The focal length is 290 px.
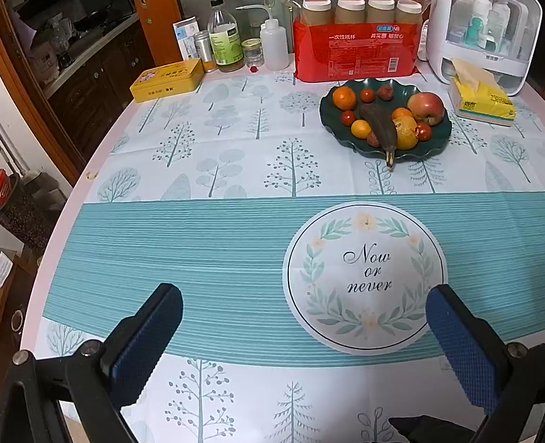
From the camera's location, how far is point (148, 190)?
0.466 m

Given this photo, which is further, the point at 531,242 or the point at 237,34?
the point at 237,34

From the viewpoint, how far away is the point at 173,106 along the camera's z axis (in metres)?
0.616

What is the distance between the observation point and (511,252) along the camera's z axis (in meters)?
0.301

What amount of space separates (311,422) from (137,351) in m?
0.246

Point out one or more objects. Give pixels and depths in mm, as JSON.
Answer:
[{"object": "dark green scalloped plate", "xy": [436, 141], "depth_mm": 414}, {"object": "yellow tissue pack", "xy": [482, 101], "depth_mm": 420}, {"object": "dark banana", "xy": [380, 130], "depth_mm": 393}, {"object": "white storage case", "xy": [484, 25], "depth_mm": 425}, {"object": "yellow pear", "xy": [406, 132], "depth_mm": 394}, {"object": "green-labelled bottle", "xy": [224, 38], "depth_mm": 594}]

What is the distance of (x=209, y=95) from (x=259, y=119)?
178mm

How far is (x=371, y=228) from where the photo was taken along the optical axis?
1.193 feet

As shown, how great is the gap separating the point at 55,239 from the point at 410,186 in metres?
0.627

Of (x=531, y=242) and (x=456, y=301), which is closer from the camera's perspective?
(x=456, y=301)

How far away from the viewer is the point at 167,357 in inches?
12.00

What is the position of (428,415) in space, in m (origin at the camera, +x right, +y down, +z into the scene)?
(0.155, 0.208, 0.221)

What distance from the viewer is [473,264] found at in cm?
30.7

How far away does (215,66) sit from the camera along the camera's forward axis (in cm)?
68.9

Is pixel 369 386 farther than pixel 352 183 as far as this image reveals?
No

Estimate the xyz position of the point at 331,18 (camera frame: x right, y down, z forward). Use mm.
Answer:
(106, -392, 456)

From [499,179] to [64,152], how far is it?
5.136 ft

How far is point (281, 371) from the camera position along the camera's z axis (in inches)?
11.12
